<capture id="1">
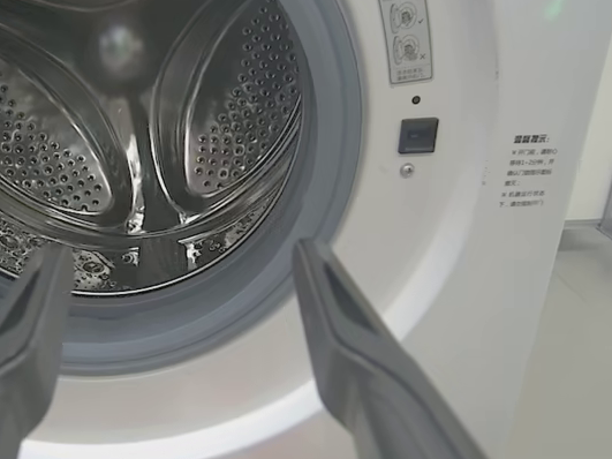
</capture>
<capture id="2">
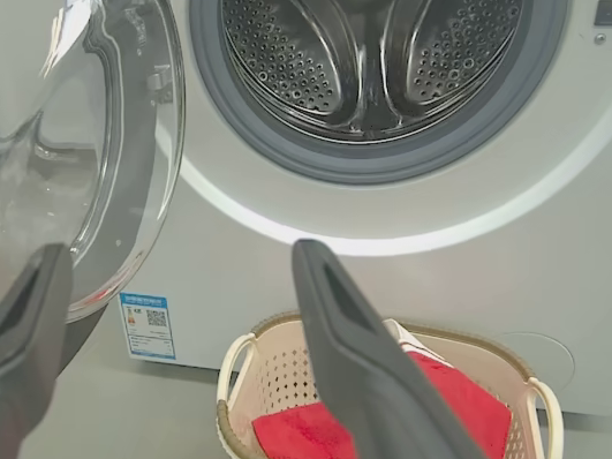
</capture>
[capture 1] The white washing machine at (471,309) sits 42 cm from the camera.
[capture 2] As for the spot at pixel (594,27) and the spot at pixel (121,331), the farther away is the spot at pixel (121,331).
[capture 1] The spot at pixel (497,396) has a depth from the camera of 46 cm.
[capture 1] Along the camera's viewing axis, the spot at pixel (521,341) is 44 cm out.
